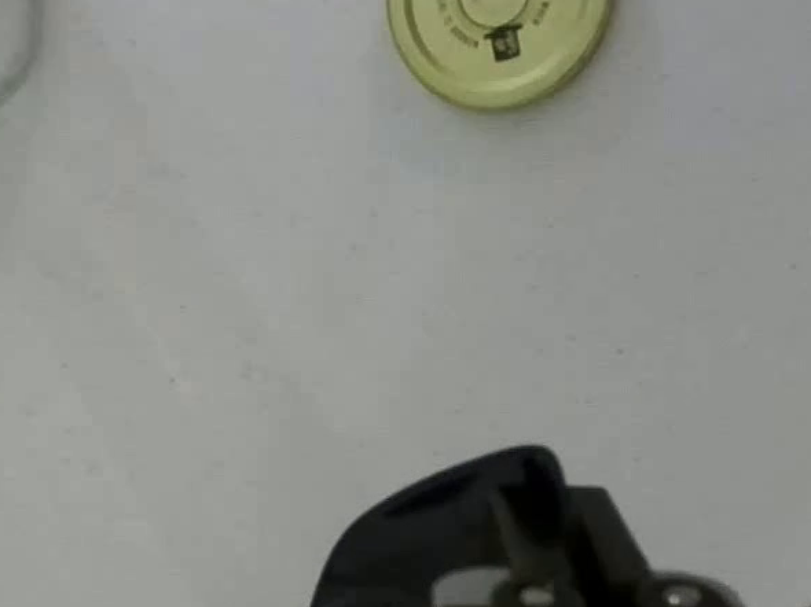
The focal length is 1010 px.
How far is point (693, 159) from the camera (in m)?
0.309
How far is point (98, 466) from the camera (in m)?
0.403
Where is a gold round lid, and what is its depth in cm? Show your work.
Location: (496, 2)
Endpoints: (389, 26), (604, 26)
Span in pixels = 604 - 389 = 215 px
Real span: about 6.5 cm
Distance = focal length * real span / span in pixels = 1010 * 6.5 / 215 = 30.5 cm
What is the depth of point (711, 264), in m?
0.317
